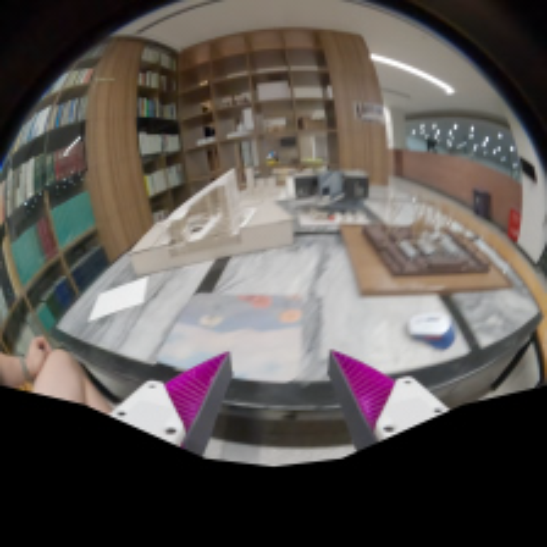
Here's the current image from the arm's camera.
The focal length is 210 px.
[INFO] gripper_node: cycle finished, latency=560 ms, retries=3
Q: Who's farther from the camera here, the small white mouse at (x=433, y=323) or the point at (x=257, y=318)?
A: The point at (x=257, y=318)
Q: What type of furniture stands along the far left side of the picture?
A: A bookcase
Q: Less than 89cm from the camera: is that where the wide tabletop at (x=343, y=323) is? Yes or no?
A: Yes
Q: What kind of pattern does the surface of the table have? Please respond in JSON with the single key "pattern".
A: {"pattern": "marble-like veining"}
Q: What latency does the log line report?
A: 560 ms
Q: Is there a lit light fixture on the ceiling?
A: Yes, there is.
